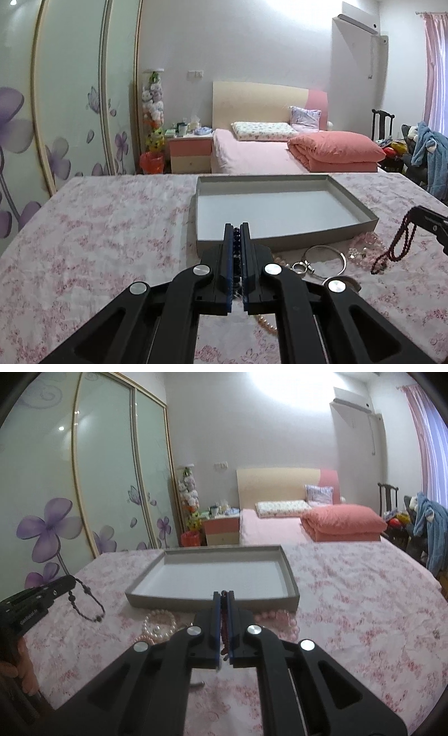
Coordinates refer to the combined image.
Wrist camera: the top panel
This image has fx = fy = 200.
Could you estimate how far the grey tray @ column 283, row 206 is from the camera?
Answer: 40.8cm
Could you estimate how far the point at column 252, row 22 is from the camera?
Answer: 187.0cm
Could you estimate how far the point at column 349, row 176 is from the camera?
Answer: 56.1cm
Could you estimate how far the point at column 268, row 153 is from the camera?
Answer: 166.6cm
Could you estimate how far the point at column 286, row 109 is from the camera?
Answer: 229.2cm
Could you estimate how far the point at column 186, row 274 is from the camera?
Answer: 7.3cm
